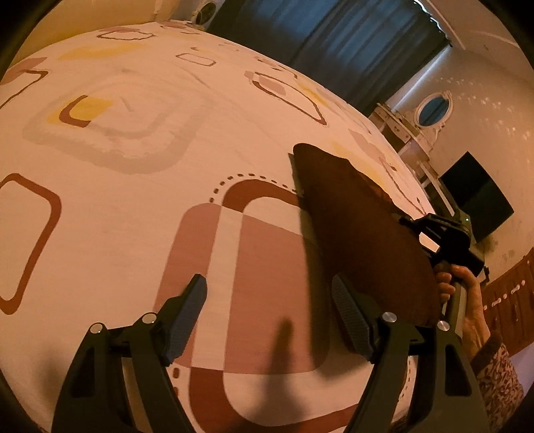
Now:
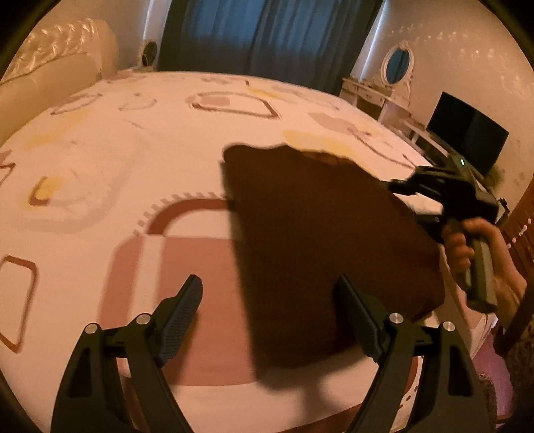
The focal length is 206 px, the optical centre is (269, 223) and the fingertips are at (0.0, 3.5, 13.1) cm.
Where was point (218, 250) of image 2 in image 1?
[290, 243]
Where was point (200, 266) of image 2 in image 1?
[275, 255]
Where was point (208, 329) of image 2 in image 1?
[275, 316]
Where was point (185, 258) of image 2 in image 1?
[261, 243]
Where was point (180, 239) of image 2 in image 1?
[257, 222]
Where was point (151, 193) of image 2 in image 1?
[224, 160]
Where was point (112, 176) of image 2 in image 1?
[175, 124]
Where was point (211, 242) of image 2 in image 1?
[285, 233]
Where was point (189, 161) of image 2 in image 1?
[260, 141]
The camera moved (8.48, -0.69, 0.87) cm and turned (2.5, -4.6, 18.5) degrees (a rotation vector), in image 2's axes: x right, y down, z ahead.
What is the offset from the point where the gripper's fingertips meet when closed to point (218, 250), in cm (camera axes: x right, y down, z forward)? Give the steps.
In image 1: (290, 243)
Lens distortion: small
Without the rotation = (290, 243) rotated by (-2.5, 4.6, -18.5) degrees = (314, 242)
Shift in x = 314 - 218 = 96 px
Pixels from centre = 314 - 269 = 45 px
Depth = (focal length · move right - pixels from centre · move ahead) / shift = (206 · 8.48 - 45 · 0.87) / 96 = (1746.88 - 39.15) / 96 = 1707.73 / 96 = 17.8 cm
Right of the camera ≈ -4.6 cm
Down from the camera ≈ 2.4 cm
Offset = (right, down, depth) - fingertips = (-4.6, 2.4, 17.8) - (0.0, 3.5, 13.1) = (-4.6, -1.1, 4.7) cm
Between the fingers? no
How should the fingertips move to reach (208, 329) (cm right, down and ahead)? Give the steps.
In image 1: (275, 316)
Lens distortion: too large to triangulate
Depth by eye ≈ 12.3 cm
Right of the camera ≈ -4.2 cm
Down from the camera ≈ 7.3 cm
Offset = (right, down, depth) - fingertips = (-4.2, 7.3, 12.3) - (0.0, 3.5, 13.1) = (-4.2, 3.8, -0.8) cm
Between the fingers? no
